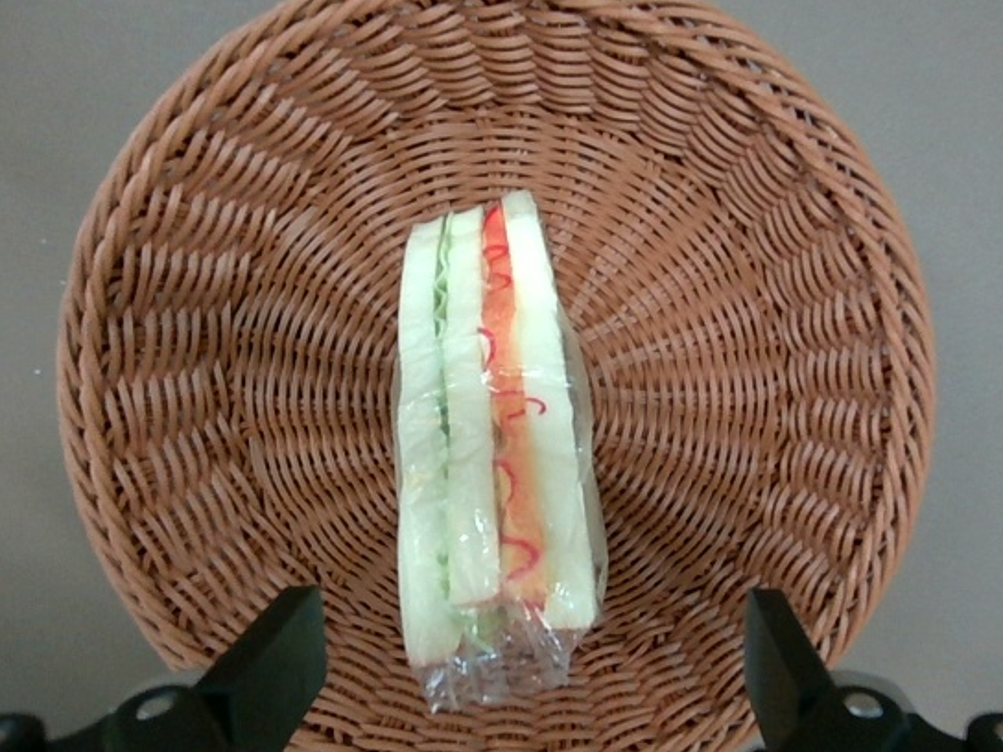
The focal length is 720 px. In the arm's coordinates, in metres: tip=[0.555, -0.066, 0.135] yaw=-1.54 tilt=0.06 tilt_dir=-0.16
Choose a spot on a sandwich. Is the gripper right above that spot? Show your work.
Sandwich: at (493, 472)
Where the gripper would land: (542, 584)
Offset right in the image ≈ -0.013 m
Offset up in the image ≈ 0.024 m
Image right, in the arm's axes = (cos(yaw), sin(yaw)) = (cos(-1.54), sin(-1.54)) = (0.031, -1.000)
Image up, in the arm's axes = (-sin(yaw), cos(yaw)) = (1.000, 0.031)
Move = offset right × image right + offset up × image up = -0.013 × (0.031, -1.000) + 0.024 × (1.000, 0.031) = (0.024, 0.014) m
Target = tip + move = (0.555, -0.066) + (0.024, 0.014) = (0.579, -0.052) m
Distance to move = √(0.024² + 0.014²) = 0.028 m
Lined up (within 0.02 m)? 0.028 ≥ 0.02, so no
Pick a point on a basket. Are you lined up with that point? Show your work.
Basket: at (773, 288)
Where the gripper would land: (542, 584)
Offset right in the image ≈ 0.084 m
Offset up in the image ≈ 0.069 m
Image right, in the arm's axes = (cos(yaw), sin(yaw)) = (cos(-1.54), sin(-1.54)) = (0.031, -1.000)
Image up, in the arm's axes = (-sin(yaw), cos(yaw)) = (1.000, 0.031)
Move = offset right × image right + offset up × image up = 0.084 × (0.031, -1.000) + 0.069 × (1.000, 0.031) = (0.072, -0.082) m
Target = tip + move = (0.555, -0.066) + (0.072, -0.082) = (0.627, -0.148) m
Distance to move = √(0.072² + (-0.082)²) = 0.109 m
Lined up (within 0.02 m)? 0.109 ≥ 0.02, so no
